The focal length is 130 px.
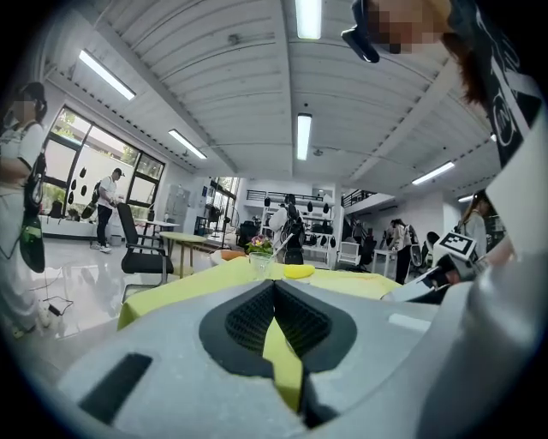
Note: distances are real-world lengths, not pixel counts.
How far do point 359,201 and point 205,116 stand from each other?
18.635 ft

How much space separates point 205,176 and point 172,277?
390.1 cm

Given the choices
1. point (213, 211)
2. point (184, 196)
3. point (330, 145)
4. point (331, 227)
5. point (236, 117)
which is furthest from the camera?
point (213, 211)

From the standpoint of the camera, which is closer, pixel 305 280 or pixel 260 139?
pixel 305 280

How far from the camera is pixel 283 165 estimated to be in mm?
3630

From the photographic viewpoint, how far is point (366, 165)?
106.85 inches

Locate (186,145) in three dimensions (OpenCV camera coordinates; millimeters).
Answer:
(-1949, -1581, 2345)

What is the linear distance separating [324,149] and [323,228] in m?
1.95

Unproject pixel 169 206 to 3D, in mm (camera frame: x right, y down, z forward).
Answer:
(-3120, -299, 3273)

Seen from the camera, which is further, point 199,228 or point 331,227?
point 199,228

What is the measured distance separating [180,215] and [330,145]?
4.73 metres

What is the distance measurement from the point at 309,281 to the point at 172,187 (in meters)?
4.39

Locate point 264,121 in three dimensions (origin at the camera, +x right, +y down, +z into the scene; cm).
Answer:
(-17.7, -176.7, 208.7)

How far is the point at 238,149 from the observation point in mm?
3117

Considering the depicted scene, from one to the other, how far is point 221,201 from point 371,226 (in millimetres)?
6246

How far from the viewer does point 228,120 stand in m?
2.10

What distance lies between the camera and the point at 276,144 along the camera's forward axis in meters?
2.65

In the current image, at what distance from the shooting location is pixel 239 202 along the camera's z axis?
4812mm

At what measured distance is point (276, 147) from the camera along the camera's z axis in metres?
2.84

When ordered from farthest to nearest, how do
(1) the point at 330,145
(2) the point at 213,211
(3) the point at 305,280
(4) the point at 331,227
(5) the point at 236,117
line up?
(2) the point at 213,211
(4) the point at 331,227
(1) the point at 330,145
(5) the point at 236,117
(3) the point at 305,280

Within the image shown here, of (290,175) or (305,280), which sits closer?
(305,280)

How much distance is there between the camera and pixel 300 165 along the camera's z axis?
3572 millimetres

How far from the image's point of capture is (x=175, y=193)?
11.251ft
